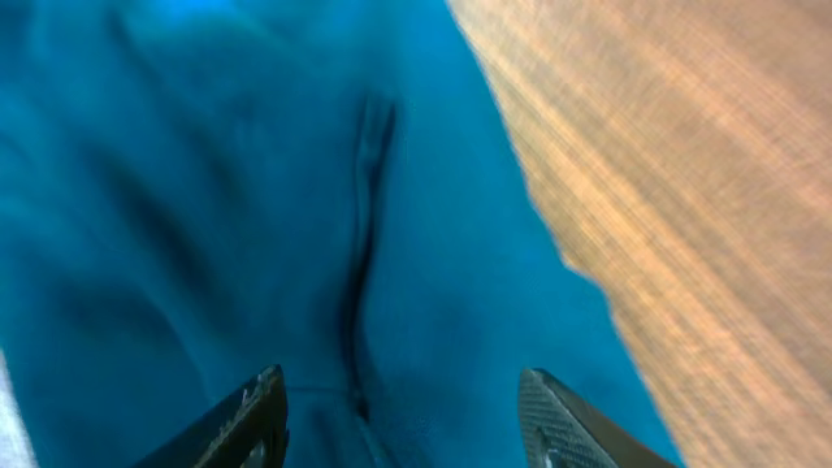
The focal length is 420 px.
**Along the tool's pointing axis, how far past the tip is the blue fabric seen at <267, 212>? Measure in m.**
Approximately 0.080 metres.

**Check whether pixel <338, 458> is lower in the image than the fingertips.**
Yes.

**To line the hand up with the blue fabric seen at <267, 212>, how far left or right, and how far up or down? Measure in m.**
Left by 0.057 metres, up by 0.010 metres.

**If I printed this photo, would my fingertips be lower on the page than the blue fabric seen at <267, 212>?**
Yes.

